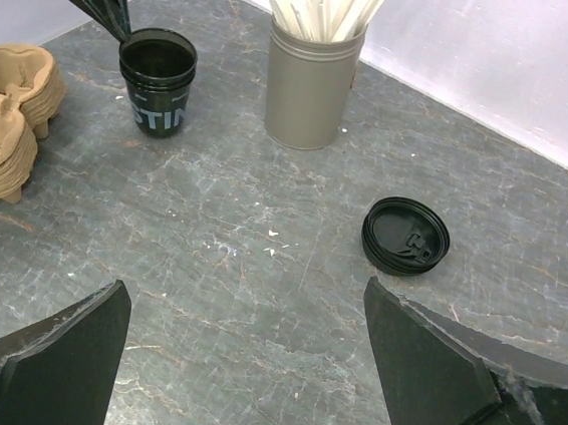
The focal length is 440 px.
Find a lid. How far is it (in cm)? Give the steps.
Position in the image: (404, 231)
Endpoints: (361, 236), (449, 236)
Apparent span = 449 − 361 = 88 px
Actual span ≈ 9.6 cm
Distance = focal length × actual span / apparent span = 440 × 9.6 / 88 = 48.0 cm
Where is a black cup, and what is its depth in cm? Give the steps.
Position in the image: (157, 52)
Endpoints: (158, 28), (158, 136)
Apparent span = 136 − 28 = 108 px
Actual span ≈ 12.8 cm
Distance = focal length × actual span / apparent span = 440 × 12.8 / 108 = 52.1 cm
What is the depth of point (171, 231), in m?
0.50
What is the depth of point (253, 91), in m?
0.64
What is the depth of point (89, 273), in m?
0.47
